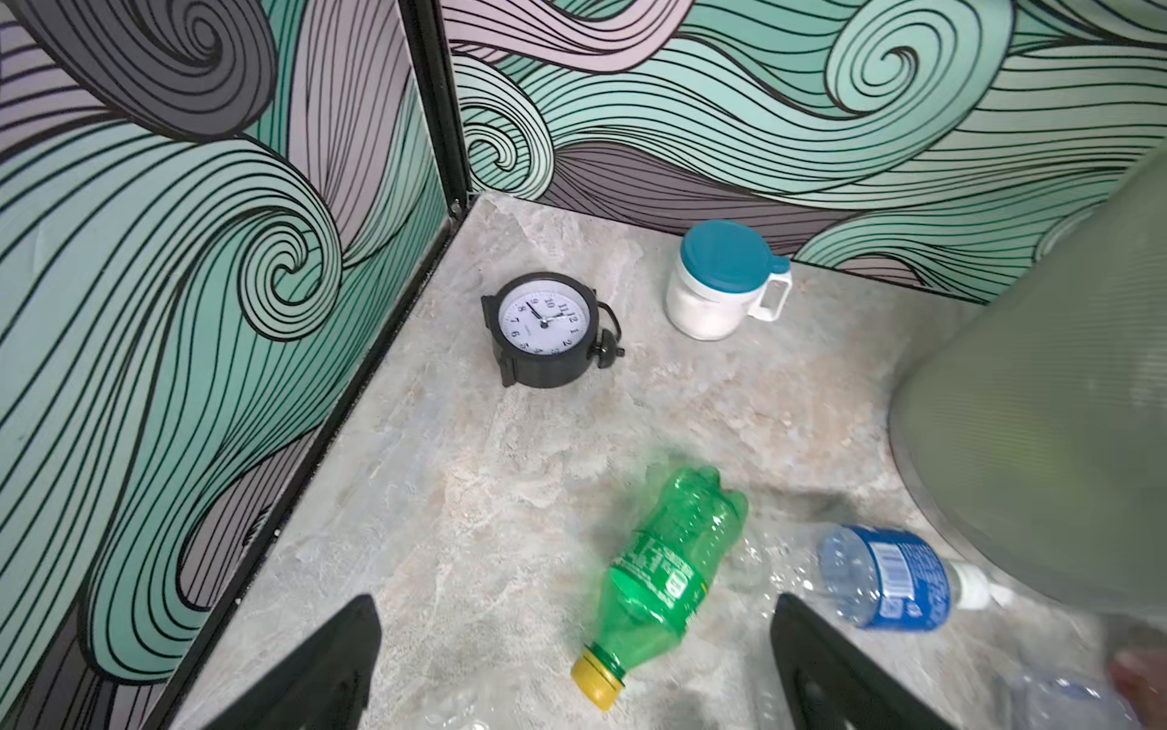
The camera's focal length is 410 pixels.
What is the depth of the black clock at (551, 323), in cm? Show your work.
True size ≈ 10.9 cm
Edges: (537, 272), (569, 382)
Size in pixels = √((569 − 537)² + (382 − 272)²) = 115 px
Distance from the camera = focal length × true size ÷ size in pixels = 410 × 10.9 ÷ 115 = 38.9 cm
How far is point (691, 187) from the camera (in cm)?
48.9
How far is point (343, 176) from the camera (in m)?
0.37
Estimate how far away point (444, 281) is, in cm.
45.0
